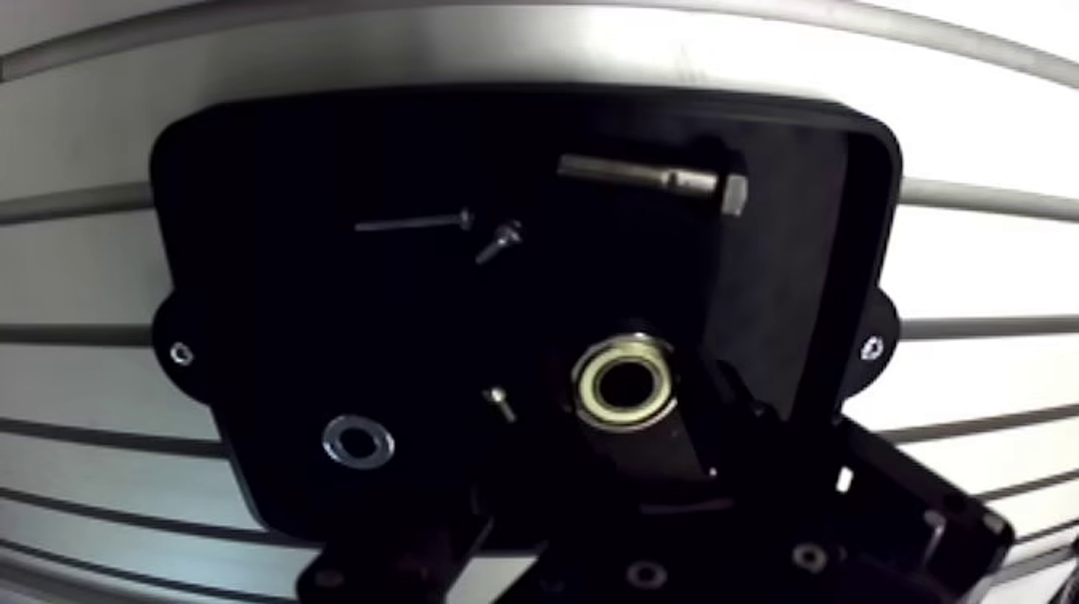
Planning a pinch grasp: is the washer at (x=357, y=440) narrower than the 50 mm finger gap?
Yep.

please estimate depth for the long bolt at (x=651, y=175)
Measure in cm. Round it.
15

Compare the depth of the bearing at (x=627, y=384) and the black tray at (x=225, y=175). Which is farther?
bearing

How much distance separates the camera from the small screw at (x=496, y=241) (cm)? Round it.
16

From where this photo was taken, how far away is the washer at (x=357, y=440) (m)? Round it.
0.20

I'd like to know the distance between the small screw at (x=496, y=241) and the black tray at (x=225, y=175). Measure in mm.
78

